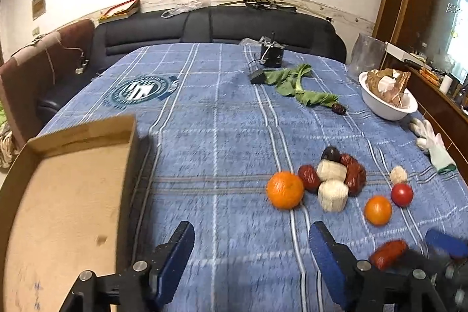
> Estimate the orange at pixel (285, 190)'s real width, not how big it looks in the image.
3.5 cm.
